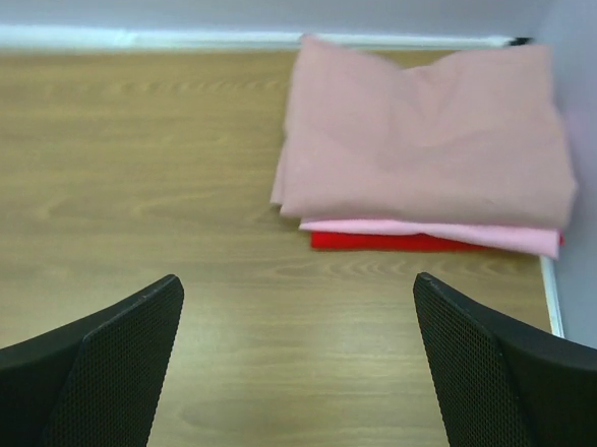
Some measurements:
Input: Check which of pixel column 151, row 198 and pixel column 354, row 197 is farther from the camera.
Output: Pixel column 151, row 198 sits farther back.
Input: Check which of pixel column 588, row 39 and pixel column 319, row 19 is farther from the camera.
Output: Pixel column 319, row 19 sits farther back.
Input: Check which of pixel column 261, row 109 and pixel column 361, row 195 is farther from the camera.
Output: Pixel column 261, row 109 sits farther back.
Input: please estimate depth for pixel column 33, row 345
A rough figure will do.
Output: I'd estimate 9 cm.
